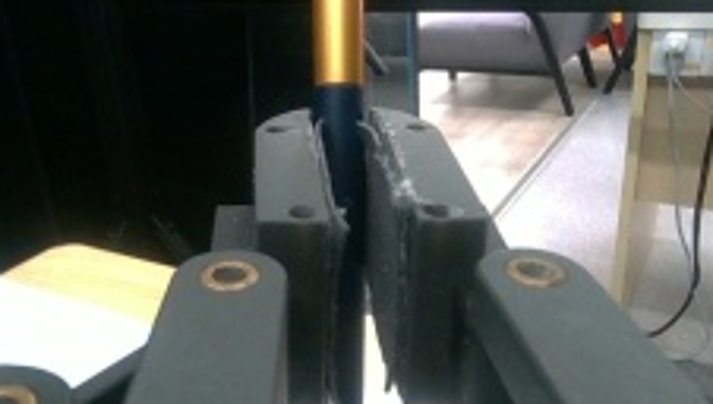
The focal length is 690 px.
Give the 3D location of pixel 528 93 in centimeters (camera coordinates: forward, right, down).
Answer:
(370.4, 89.3, -57.5)

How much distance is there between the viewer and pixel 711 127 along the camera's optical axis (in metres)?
1.341

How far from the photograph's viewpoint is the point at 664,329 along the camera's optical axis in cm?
167.3

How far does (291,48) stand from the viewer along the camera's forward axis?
55.31 inches

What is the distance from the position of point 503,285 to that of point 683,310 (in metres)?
1.845

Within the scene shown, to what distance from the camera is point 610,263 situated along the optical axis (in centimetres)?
194.6

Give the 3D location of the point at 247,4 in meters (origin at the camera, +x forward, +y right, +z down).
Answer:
(1.237, -0.201, -0.361)

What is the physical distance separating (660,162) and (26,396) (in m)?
1.506

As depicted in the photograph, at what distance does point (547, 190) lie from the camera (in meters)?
2.440

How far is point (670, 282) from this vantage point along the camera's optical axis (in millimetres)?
1833

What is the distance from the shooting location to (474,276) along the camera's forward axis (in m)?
0.077

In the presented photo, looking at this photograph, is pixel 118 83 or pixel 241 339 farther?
pixel 118 83

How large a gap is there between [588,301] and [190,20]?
4.537 feet

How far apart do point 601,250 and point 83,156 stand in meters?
1.422

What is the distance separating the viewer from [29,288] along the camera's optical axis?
503 mm

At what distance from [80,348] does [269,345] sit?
41.5cm

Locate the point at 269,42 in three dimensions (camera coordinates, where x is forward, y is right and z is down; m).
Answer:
(1.361, -0.176, -0.319)

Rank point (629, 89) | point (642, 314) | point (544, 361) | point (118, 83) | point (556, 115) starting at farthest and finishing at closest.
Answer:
point (629, 89) > point (556, 115) > point (642, 314) > point (118, 83) > point (544, 361)

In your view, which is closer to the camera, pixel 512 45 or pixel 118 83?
pixel 118 83

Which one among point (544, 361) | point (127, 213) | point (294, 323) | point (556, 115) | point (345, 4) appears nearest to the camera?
point (544, 361)

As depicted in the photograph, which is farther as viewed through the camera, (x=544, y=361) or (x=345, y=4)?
(x=345, y=4)

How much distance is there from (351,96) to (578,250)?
2022 millimetres

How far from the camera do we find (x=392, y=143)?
0.322 feet
